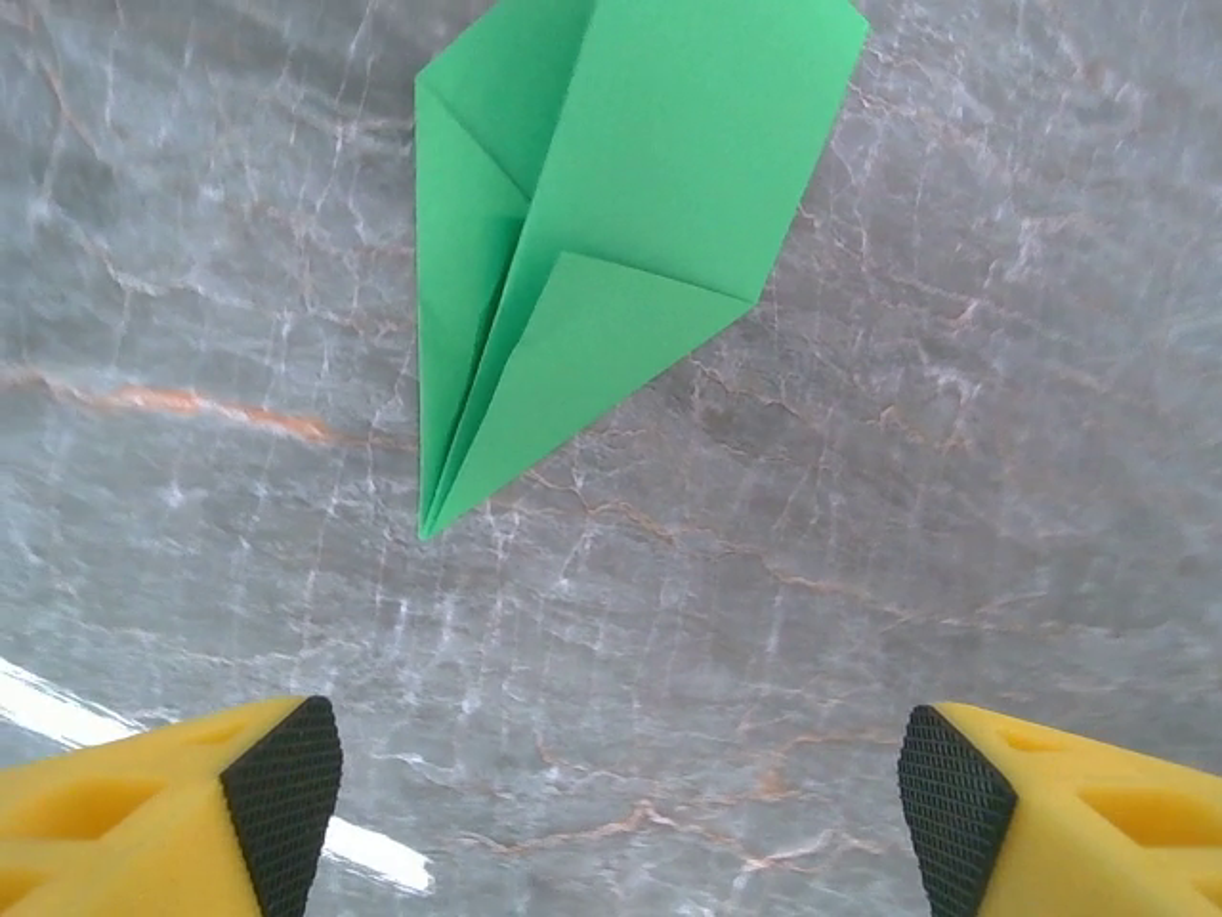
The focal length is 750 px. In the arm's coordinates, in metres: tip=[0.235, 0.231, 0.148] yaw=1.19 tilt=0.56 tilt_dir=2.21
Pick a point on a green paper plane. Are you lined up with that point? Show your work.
Green paper plane: pixel (617, 151)
Where the gripper would land: (477, 575)
Gap right in the image ≈ 0.032 m
Gap up in the image ≈ 0.117 m
Image right, in the arm's axes = (cos(yaw), sin(yaw)) = (cos(1.19), sin(1.19)) = (0.372, 0.928)
Image up, in the arm's axes = (-sin(yaw), cos(yaw)) = (-0.928, 0.372)
Move = gap right × image right + gap up × image up = 0.032 × (0.372, 0.928) + 0.117 × (-0.928, 0.372) = (-0.097, 0.073) m
New position = tip + move = (0.235, 0.231) + (-0.097, 0.073) = (0.138, 0.304) m
Distance to move = √((-0.097)² + 0.073²) = 0.121 m
Lined up (within 0.02 m)? 0.121 ≥ 0.02, so no
